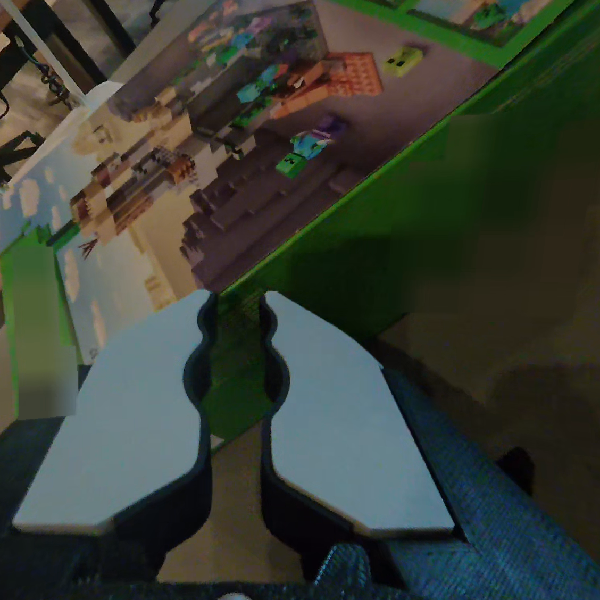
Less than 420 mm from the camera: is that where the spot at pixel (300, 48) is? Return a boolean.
True

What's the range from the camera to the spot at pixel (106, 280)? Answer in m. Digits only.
0.168

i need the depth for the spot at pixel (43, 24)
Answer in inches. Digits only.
51.9

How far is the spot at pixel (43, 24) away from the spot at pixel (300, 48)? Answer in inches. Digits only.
62.6

